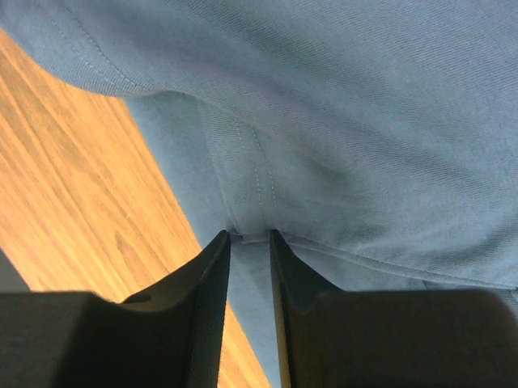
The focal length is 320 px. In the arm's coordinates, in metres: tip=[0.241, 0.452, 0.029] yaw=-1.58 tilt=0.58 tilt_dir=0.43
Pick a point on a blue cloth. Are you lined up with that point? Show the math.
Blue cloth: pixel (350, 125)
Going straight down, the gripper lands at: (253, 232)
Offset right in the picture ~ 0.042 m
Offset up in the picture ~ 0.051 m
Picture right, in the arm's axes = (cos(yaw), sin(yaw)) = (cos(-1.58), sin(-1.58)) = (-0.009, -1.000)
Picture up, in the arm's axes = (-sin(yaw), cos(yaw)) = (1.000, -0.009)
Move = offset right * picture right + offset up * picture up = 0.042 * (-0.009, -1.000) + 0.051 * (1.000, -0.009) = (0.051, -0.042) m
Target = tip + move = (0.241, 0.452) + (0.051, -0.042) = (0.292, 0.410) m
Length of the move = sqrt(0.051**2 + (-0.042)**2) = 0.066 m
Lined up (within 0.02 m)? 0.066 >= 0.02, so no
